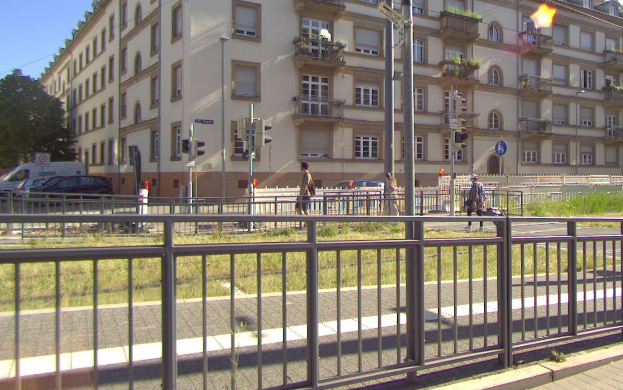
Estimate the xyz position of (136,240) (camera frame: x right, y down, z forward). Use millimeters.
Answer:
(-3629, 897, 10134)

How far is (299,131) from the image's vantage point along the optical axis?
27.2 m

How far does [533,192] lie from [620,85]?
1156 inches

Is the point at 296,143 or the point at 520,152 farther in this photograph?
the point at 520,152

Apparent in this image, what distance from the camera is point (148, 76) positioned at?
97.2 ft

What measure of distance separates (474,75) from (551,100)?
8.99 meters

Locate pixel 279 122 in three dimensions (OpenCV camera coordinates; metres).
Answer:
(-1.77, -3.91, 26.46)

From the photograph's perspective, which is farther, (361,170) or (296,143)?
(361,170)

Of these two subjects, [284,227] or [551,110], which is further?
[551,110]

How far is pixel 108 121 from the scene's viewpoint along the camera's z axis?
38.3 meters

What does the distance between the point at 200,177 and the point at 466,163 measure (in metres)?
18.6

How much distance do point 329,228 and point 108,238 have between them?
5080 millimetres

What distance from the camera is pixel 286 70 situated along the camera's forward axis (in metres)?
26.5

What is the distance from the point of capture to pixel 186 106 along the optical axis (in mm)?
24389

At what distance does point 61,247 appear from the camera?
944cm

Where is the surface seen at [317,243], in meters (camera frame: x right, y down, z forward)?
(0.14, 0.99, 10.06)

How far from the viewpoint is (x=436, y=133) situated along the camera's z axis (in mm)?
31423

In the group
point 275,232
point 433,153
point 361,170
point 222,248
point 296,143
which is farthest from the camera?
point 433,153

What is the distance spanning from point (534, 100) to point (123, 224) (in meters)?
33.5

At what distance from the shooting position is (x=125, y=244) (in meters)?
9.94

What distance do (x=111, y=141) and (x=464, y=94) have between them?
27.1m

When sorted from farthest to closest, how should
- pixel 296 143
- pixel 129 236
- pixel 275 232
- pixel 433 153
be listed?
pixel 433 153 → pixel 296 143 → pixel 275 232 → pixel 129 236

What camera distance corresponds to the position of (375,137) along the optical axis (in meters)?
29.6
